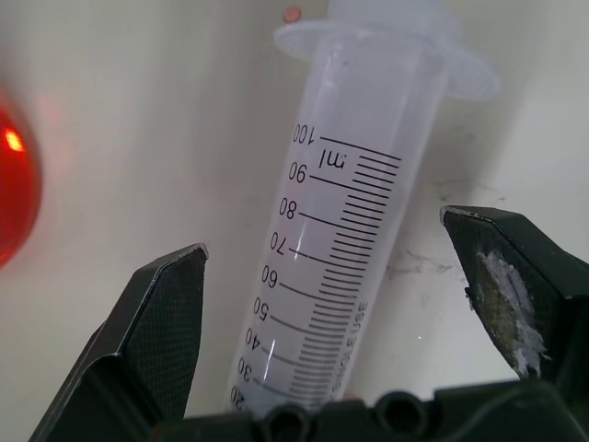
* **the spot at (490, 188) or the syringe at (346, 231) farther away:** The spot at (490, 188).
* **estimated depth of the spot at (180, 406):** 7.7cm.
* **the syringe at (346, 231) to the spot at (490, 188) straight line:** 5.4cm.
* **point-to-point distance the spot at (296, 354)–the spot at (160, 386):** 3.4cm.
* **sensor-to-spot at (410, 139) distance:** 8.6cm.
